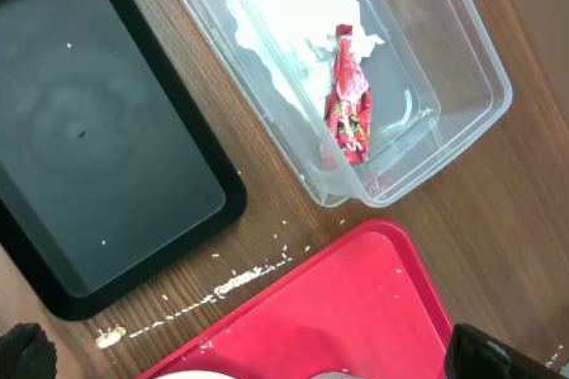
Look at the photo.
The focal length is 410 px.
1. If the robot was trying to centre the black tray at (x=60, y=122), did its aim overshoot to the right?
Yes
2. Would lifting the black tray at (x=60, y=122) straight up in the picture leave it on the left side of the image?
Yes
